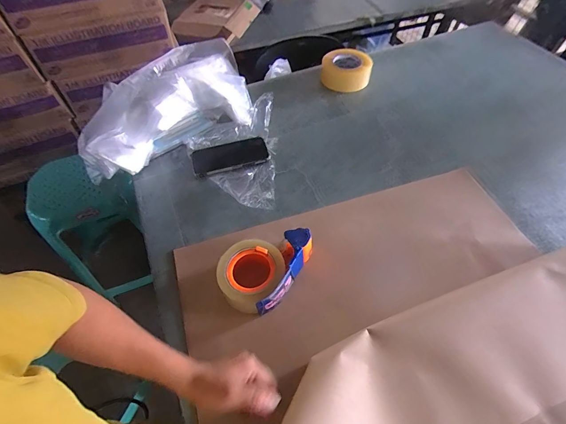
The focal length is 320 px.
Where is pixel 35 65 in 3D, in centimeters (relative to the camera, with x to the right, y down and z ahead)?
(-87.5, -51.8, 112.4)

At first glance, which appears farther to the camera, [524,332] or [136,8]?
[136,8]

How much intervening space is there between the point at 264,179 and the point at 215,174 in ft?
0.366

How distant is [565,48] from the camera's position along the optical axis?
1.781m

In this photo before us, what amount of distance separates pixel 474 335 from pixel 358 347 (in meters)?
0.154

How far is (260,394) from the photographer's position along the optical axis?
1.173ft

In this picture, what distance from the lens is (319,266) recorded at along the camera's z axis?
56.0 centimetres

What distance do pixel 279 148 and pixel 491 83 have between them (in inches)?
25.56

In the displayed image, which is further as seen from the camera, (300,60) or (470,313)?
(300,60)

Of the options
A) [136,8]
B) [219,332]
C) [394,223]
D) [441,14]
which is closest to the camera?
[219,332]

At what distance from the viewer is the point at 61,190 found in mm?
1107

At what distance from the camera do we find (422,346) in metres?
0.409

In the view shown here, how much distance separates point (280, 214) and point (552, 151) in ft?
2.043

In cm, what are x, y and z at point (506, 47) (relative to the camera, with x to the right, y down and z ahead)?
(71.3, -52.4, 101.4)

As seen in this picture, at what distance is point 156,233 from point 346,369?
0.434 m

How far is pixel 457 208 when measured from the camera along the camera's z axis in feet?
2.014

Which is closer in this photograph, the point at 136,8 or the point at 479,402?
the point at 479,402

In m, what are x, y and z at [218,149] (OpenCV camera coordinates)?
(-0.154, -0.149, 0.758)

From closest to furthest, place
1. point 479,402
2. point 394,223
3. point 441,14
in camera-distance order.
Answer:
point 479,402 → point 394,223 → point 441,14

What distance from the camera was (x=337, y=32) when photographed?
4.740 ft

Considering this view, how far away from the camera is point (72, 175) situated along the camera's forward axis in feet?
3.685

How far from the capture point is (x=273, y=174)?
69.7 centimetres

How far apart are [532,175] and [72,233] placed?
191.4 cm
